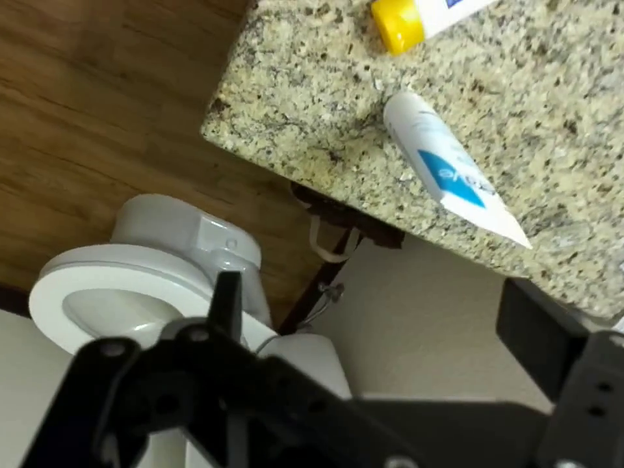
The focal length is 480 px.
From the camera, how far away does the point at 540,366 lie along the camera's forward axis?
0.138 metres

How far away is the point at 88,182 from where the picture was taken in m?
1.405

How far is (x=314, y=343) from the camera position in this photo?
120.6 centimetres

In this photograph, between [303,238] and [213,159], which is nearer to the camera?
[213,159]

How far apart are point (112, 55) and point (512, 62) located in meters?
1.091

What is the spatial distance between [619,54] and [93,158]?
130.5 cm

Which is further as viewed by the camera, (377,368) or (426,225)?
(377,368)

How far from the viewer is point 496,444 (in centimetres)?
8.5

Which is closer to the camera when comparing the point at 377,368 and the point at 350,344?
the point at 377,368

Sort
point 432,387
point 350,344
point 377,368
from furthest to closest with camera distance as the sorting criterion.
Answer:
point 350,344
point 377,368
point 432,387

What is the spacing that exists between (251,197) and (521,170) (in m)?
1.098

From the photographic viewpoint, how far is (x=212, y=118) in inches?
16.47

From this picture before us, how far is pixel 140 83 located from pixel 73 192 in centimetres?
42.2

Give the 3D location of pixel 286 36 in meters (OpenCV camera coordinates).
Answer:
(-0.021, -0.159, 0.382)

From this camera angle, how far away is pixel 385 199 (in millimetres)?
474

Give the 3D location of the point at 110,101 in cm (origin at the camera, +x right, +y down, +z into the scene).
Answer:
(-54.8, -35.9, 126.8)

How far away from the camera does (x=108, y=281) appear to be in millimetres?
1077

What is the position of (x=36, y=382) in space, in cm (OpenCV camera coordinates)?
(-86.8, 46.8, 145.4)

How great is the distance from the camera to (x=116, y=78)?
123.3cm

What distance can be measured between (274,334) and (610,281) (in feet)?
2.783

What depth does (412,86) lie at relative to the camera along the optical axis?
412 millimetres

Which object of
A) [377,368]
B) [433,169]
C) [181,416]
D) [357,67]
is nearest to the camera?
[181,416]

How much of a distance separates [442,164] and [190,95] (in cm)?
112.0
